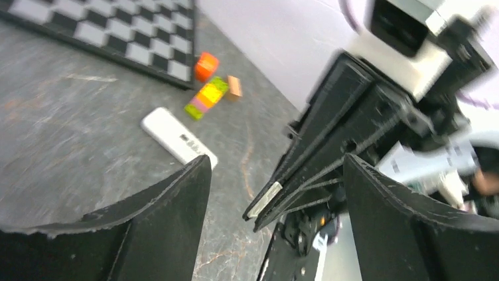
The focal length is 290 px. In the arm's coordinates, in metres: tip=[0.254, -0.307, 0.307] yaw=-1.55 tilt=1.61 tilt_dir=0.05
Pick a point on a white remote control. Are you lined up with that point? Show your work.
White remote control: pixel (160, 125)
Going straight down, the gripper lands at: (105, 278)
Gap right in the picture ~ -0.005 m, ignoring height (the point only appears right of the landing spot because of the viewpoint)
Gap up in the picture ~ 0.211 m
Picture right, in the arm's axes = (cos(yaw), sin(yaw)) = (cos(-1.55), sin(-1.55)) = (0.021, -1.000)
Picture up, in the arm's axes = (-sin(yaw), cos(yaw)) = (1.000, 0.021)
Move = gap right * picture right + gap up * picture up = -0.005 * (0.021, -1.000) + 0.211 * (1.000, 0.021) = (0.211, 0.009) m
Target = tip + move = (0.254, -0.307) + (0.211, 0.009) = (0.465, -0.298) m
Length of the move = sqrt(0.211**2 + 0.009**2) = 0.211 m
Lined up (within 0.02 m)? 0.211 >= 0.02, so no
